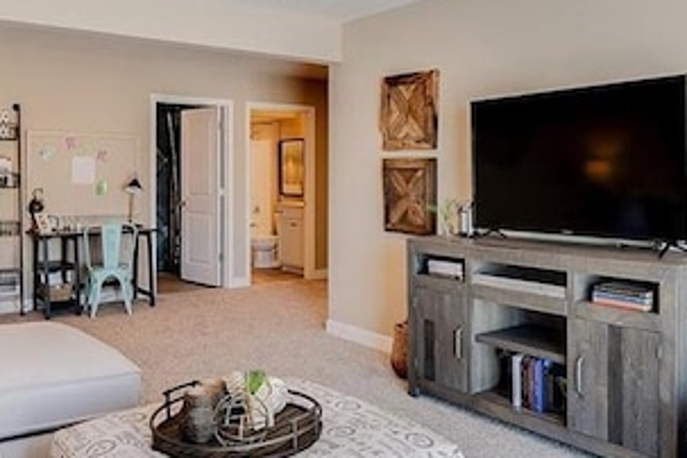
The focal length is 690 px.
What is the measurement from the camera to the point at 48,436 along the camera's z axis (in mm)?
2746

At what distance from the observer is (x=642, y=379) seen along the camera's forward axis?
112 inches

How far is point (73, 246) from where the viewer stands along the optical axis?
638 centimetres

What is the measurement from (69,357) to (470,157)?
7.83 ft

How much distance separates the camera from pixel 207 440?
2.09 m

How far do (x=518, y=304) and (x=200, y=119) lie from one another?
189 inches

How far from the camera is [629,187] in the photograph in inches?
120

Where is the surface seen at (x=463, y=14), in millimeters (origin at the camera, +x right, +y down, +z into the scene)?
(748, -1335, 4121)

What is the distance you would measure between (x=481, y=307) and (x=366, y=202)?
158 centimetres

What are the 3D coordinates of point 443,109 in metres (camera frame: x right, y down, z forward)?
(0.64, -0.77, 4.30)

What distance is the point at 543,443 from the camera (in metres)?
3.28

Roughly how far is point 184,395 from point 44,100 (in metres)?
4.70

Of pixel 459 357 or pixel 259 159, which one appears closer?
pixel 459 357

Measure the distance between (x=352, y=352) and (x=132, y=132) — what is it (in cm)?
327

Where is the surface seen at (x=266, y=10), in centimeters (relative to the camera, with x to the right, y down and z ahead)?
(-54, -154, 467)

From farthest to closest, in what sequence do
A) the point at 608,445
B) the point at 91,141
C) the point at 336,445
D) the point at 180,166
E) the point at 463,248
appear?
the point at 180,166, the point at 91,141, the point at 463,248, the point at 608,445, the point at 336,445

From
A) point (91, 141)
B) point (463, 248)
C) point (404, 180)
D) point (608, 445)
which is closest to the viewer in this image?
point (608, 445)

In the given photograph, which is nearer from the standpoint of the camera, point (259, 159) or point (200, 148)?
point (200, 148)

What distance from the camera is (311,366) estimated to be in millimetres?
4490

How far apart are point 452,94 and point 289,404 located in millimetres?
2475

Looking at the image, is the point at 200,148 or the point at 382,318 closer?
the point at 382,318

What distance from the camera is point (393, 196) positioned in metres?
4.68

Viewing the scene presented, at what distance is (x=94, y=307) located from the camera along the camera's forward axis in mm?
5899
